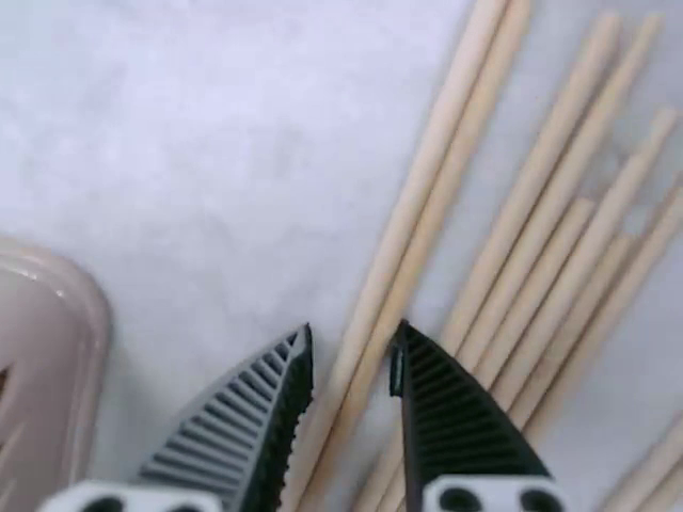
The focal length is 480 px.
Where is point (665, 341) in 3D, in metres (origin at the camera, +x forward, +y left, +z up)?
(0.125, -0.084, -0.022)

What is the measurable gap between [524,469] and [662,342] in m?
0.068

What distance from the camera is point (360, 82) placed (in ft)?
0.360

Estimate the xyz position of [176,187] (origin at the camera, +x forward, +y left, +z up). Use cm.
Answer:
(12.0, 4.1, 1.8)

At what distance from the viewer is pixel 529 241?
0.389 feet

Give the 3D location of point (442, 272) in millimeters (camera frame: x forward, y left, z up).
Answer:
(125, -26, -4)

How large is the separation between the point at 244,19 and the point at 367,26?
1.07 inches

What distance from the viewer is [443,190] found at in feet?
0.381

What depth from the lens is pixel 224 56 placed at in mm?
109

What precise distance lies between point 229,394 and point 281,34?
7.9cm

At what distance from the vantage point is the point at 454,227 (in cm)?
12.1

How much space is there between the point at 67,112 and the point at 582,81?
11.9cm

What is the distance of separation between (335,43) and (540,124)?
1.99 inches

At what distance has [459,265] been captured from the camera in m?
0.124

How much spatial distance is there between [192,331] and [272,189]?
1.85 inches

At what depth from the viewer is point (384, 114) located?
0.112m

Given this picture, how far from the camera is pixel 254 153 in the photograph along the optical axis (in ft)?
0.381

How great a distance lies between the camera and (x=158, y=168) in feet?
0.390
